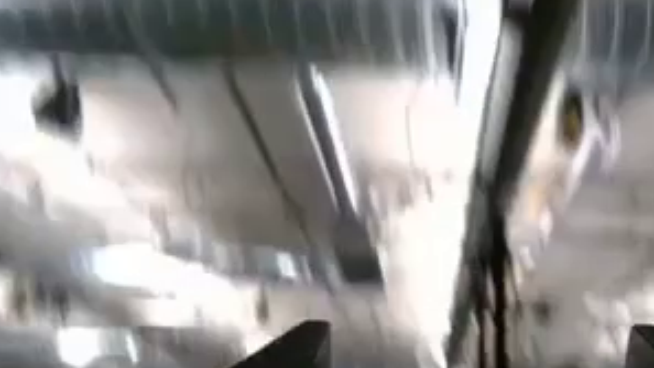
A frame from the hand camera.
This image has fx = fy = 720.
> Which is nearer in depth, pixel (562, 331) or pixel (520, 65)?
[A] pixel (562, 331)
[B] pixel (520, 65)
[B] pixel (520, 65)
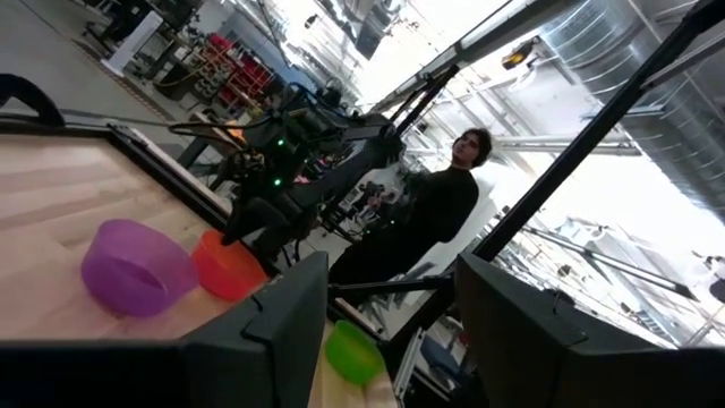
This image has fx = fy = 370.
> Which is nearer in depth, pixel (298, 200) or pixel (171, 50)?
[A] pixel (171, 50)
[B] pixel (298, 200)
[B] pixel (298, 200)
